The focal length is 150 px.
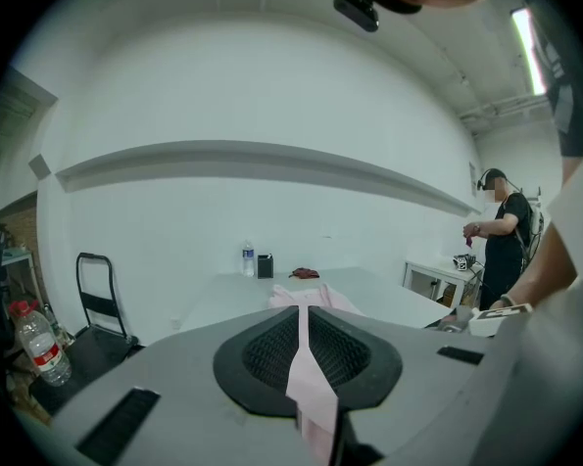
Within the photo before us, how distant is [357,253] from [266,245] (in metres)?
0.653

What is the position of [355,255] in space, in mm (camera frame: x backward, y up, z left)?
(-1014, -161, -464)

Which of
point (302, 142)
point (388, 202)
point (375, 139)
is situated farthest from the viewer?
point (388, 202)

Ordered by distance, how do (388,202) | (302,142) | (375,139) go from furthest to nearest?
(388,202), (375,139), (302,142)

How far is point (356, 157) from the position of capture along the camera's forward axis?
0.788 metres

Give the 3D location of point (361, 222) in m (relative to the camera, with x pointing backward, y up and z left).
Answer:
(-1.003, 0.077, -0.503)

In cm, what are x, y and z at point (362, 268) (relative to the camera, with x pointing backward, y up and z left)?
(-98.2, -25.9, -50.9)

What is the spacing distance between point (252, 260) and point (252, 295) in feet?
0.802

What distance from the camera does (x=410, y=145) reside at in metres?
0.888

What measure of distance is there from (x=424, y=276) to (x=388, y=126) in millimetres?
1496

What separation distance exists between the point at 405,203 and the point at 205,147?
1.544 meters

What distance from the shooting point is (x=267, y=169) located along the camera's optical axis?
84.2cm

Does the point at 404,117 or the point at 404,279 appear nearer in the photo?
the point at 404,117

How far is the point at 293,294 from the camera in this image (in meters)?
0.626

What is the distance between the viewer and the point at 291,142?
2.321 ft

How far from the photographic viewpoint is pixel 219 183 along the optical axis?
31.11 inches

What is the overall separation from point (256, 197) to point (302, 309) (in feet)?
2.117

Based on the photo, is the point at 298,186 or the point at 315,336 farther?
the point at 298,186

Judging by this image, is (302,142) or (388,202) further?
(388,202)

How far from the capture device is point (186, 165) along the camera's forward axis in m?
0.736

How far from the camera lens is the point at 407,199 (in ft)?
3.602

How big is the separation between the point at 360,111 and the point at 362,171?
432 millimetres

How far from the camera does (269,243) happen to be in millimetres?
879
